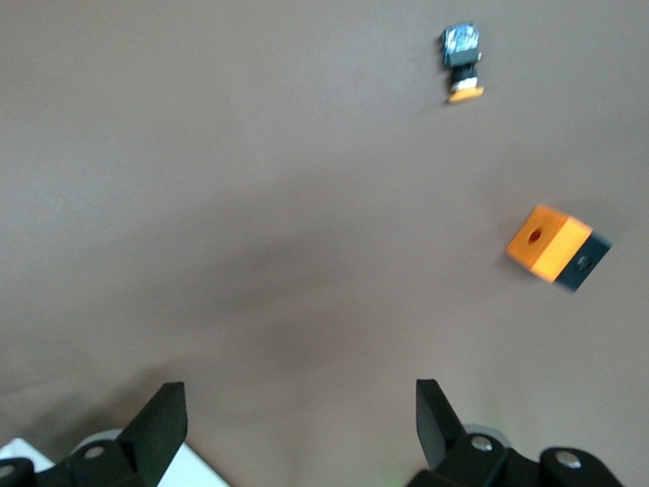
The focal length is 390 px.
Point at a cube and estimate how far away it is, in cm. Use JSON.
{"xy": [553, 245], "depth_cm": 45.3}
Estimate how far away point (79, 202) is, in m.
0.523
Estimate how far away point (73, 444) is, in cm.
64.7
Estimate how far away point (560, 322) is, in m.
0.562
